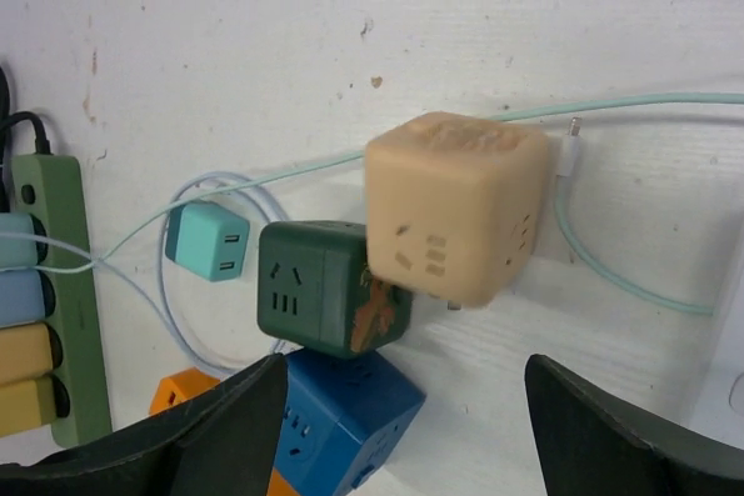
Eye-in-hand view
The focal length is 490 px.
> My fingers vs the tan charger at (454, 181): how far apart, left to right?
16 mm to the right
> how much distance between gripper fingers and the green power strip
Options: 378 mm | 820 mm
378 mm
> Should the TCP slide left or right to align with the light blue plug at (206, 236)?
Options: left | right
left
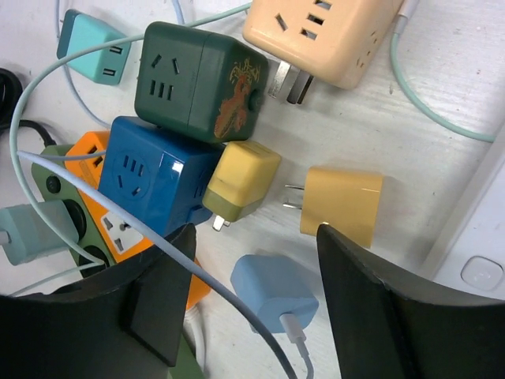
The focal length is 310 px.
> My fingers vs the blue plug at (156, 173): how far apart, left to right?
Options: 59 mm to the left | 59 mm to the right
59 mm to the left
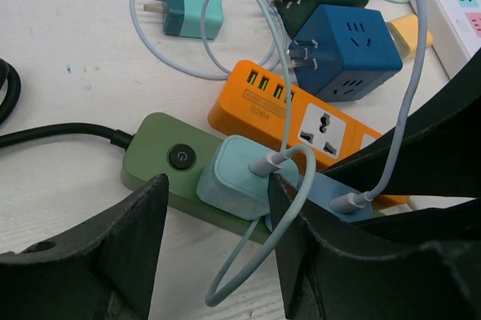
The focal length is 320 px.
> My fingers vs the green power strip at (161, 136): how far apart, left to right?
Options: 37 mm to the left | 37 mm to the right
37 mm to the left
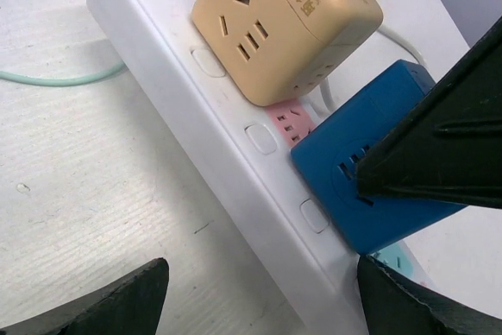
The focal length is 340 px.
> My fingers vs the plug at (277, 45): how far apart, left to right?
7 mm to the right
